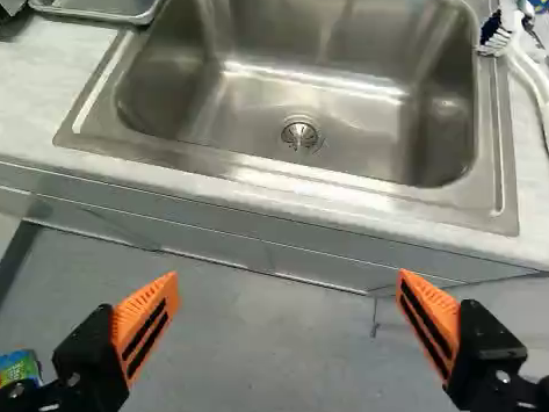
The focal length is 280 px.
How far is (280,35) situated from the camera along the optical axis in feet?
2.128

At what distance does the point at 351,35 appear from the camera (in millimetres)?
607

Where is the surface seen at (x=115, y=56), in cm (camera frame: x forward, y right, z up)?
(46.7, -25.8, 24.3)

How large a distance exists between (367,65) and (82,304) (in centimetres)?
134.5

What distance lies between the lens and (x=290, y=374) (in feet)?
3.435

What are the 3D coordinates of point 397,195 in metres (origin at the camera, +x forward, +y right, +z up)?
(0.354, 0.159, 0.013)

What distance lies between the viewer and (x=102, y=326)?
122mm

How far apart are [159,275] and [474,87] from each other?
121.0 centimetres

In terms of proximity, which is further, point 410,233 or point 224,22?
point 224,22

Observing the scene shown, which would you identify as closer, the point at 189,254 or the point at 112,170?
the point at 112,170

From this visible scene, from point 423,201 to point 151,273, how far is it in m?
1.148

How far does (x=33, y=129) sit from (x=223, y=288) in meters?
0.890

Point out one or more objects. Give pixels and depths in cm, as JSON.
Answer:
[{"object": "white brush", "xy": [541, 98], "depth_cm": 38.6}, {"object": "steel sink", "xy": [369, 77], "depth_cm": 66.6}]

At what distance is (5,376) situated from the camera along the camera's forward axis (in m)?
0.983

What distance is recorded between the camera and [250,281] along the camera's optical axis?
1.176m

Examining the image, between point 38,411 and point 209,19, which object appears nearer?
point 38,411

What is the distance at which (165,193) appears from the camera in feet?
1.276

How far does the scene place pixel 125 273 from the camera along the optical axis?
1.201m
